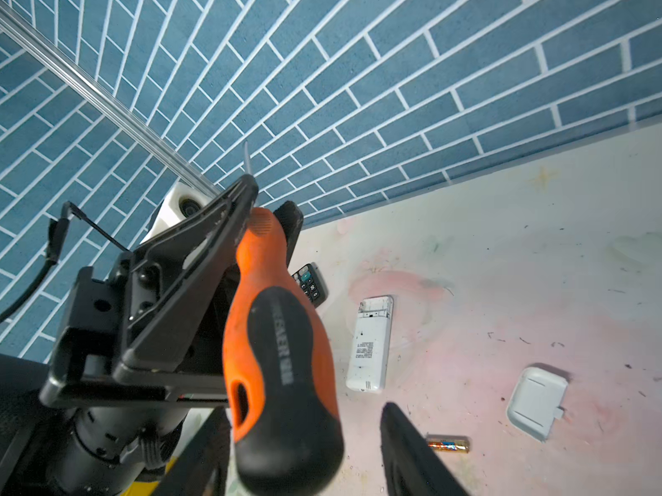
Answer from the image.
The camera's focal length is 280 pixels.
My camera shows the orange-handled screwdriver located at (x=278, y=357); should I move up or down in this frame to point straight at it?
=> Up
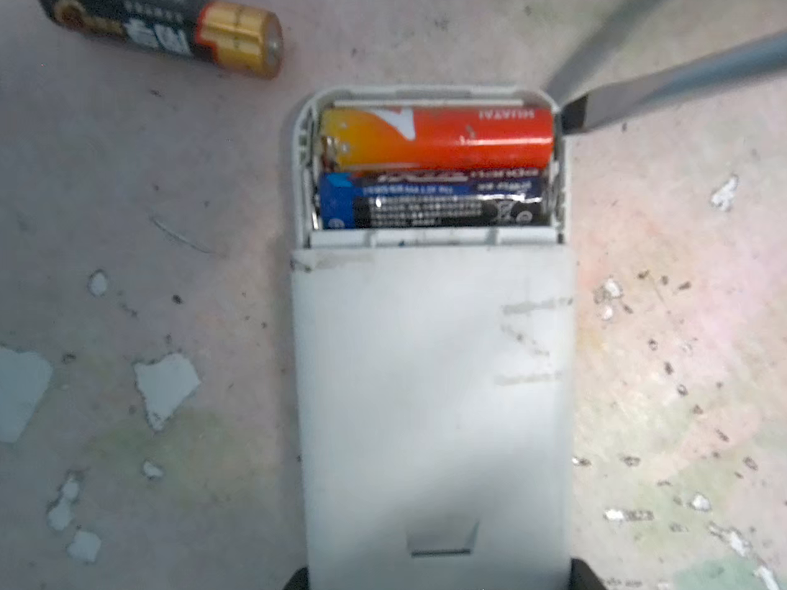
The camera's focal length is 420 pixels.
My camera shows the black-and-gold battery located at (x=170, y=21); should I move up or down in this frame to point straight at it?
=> Up
